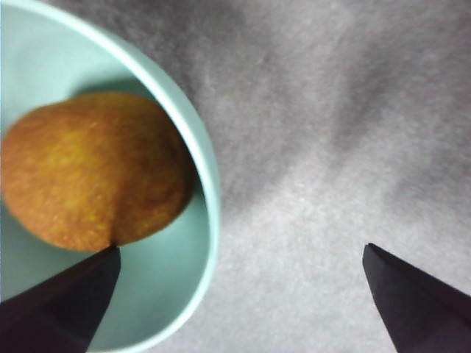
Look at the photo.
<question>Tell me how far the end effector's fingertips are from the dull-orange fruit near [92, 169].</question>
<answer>60 mm</answer>
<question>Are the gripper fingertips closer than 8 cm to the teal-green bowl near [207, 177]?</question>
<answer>Yes</answer>
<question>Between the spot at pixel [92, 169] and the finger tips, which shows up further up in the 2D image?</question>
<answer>The spot at pixel [92, 169]</answer>
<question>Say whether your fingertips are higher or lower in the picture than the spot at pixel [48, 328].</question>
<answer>Higher</answer>
